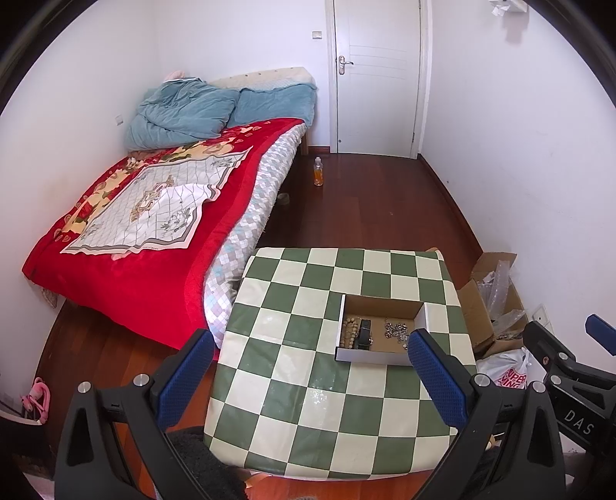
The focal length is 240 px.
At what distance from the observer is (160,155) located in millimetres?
1377

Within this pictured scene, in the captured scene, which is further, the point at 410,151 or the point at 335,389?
the point at 410,151

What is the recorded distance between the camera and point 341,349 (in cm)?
39.8

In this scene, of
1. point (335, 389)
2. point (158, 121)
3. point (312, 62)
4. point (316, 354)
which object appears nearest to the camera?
point (335, 389)

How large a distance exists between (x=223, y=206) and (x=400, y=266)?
60.7 cm

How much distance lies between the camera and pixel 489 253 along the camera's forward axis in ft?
2.552

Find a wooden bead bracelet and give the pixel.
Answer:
(349, 330)

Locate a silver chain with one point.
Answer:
[396, 330]

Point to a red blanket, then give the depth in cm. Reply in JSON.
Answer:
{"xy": [144, 282], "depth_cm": 54.1}

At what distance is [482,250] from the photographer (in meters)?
1.115

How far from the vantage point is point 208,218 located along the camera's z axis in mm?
707

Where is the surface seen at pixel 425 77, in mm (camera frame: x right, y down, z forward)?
(1071, -1695, 1494)

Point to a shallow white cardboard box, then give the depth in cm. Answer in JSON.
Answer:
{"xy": [348, 355], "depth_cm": 41.3}

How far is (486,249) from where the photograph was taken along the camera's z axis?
42.16 inches

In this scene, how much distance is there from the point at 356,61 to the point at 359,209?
1.433 m

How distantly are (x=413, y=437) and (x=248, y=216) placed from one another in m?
0.779

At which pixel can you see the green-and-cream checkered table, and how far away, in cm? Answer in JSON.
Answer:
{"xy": [308, 384], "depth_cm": 40.9}

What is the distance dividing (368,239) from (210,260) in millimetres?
964

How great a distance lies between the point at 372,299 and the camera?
46.5 cm

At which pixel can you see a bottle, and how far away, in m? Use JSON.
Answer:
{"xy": [318, 172], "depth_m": 1.703}

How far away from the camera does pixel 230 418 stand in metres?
0.358

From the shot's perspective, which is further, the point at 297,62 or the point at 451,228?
the point at 297,62

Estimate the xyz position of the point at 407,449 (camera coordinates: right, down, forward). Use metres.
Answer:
(0.179, 0.345, 0.297)
